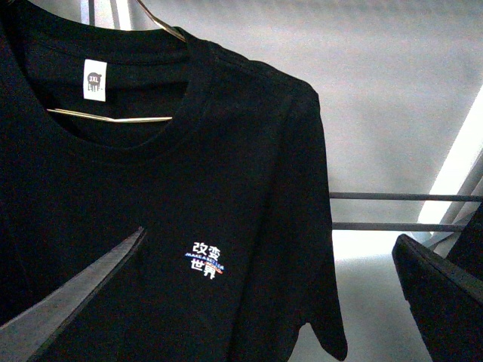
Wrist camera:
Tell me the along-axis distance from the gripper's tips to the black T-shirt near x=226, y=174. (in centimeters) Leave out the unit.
16.9
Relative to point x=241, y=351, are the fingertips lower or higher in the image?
higher
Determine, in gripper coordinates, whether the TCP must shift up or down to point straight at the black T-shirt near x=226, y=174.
down
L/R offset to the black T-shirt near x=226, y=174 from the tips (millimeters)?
23 left
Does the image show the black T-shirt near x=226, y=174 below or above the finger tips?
above
